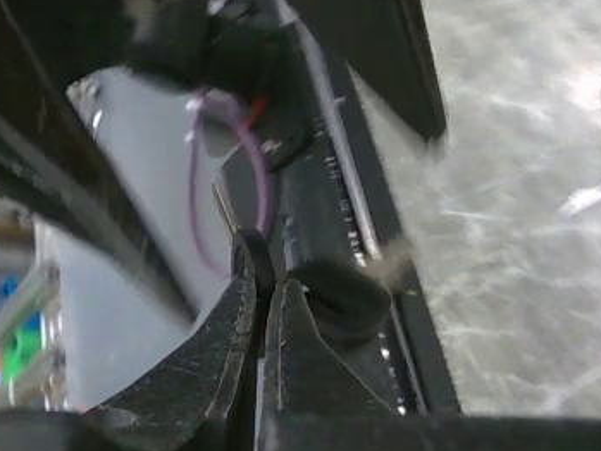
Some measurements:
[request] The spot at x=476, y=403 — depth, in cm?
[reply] Around 39 cm.
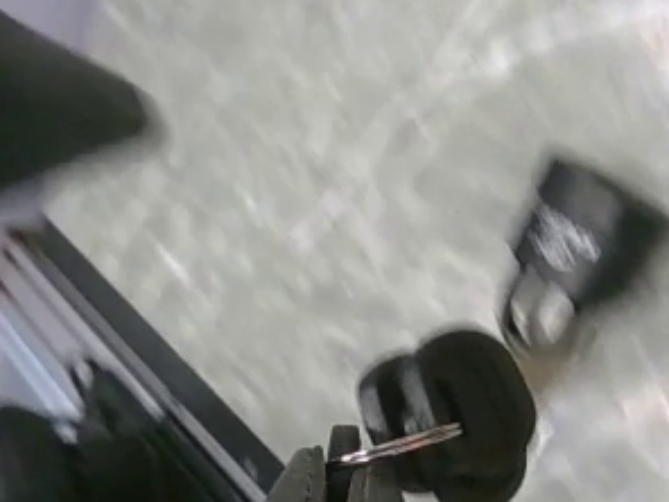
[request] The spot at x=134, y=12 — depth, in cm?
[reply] Around 67 cm.
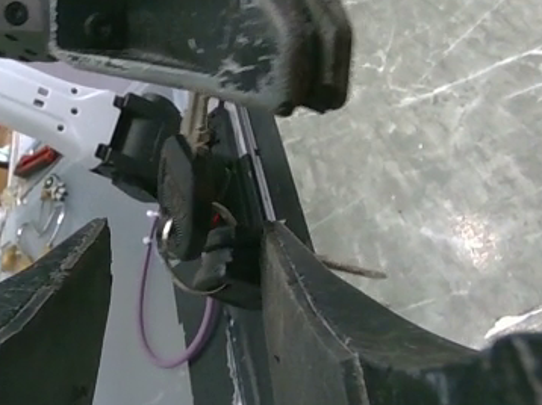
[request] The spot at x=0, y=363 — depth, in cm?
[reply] Around 7 cm.
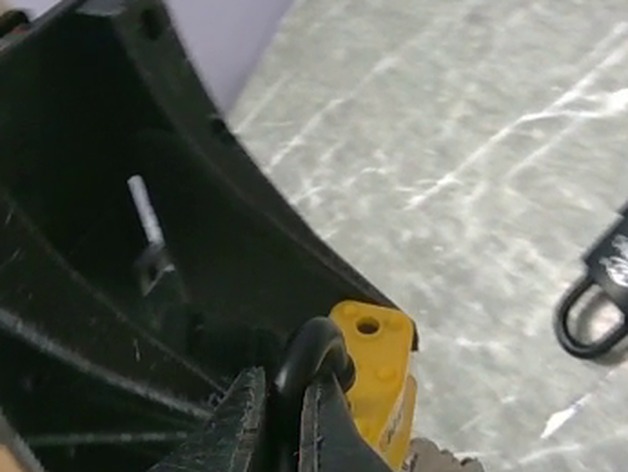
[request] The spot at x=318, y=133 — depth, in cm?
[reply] Around 64 cm.
